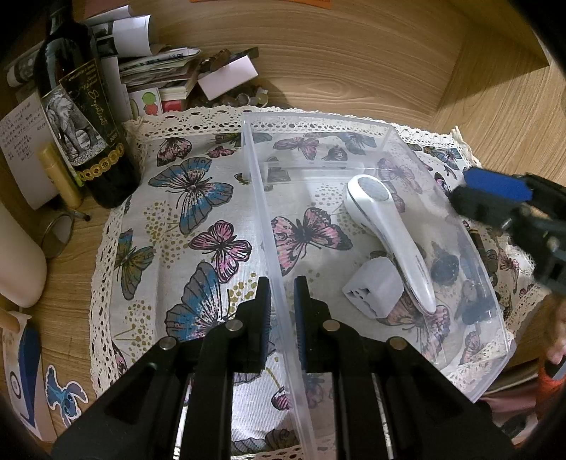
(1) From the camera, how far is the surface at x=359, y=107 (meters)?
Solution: ~0.367 m
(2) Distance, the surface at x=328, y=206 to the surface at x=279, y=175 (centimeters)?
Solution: ~6.4 cm
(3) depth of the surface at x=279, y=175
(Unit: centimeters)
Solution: ~23.6 cm
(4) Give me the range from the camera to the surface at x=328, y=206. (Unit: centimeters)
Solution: ~21.9 cm
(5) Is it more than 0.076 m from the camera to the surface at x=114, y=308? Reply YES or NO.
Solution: YES
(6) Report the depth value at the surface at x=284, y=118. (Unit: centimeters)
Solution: ~17.8 cm
